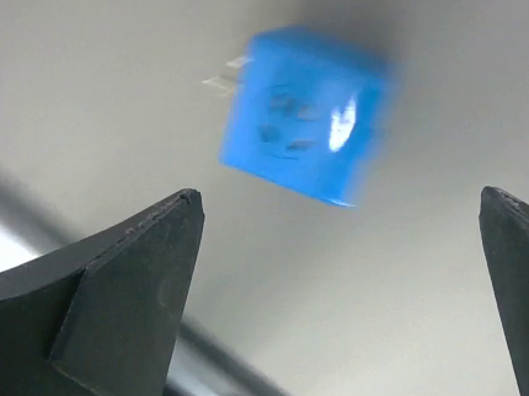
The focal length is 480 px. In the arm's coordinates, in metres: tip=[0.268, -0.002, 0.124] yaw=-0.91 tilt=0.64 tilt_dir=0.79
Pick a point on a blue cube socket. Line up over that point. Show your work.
Blue cube socket: at (314, 94)
Spot straight below the gripper: (354, 149)
Error right in the image ≈ -0.017 m
Error up in the image ≈ 0.024 m
Image right, in the arm's axes = (cos(yaw), sin(yaw)) = (cos(-0.91), sin(-0.91)) = (0.614, -0.790)
Image up, in the arm's axes = (-sin(yaw), cos(yaw)) = (0.790, 0.614)
Move = error right × image right + error up × image up = -0.017 × (0.614, -0.790) + 0.024 × (0.790, 0.614) = (0.009, 0.028) m
New position = tip + move = (0.268, -0.002) + (0.009, 0.028) = (0.277, 0.026) m
Distance to move = √(0.009² + 0.028²) = 0.029 m
Lined up to begin with (within 0.02 m)? 0.029 ≥ 0.02, so no
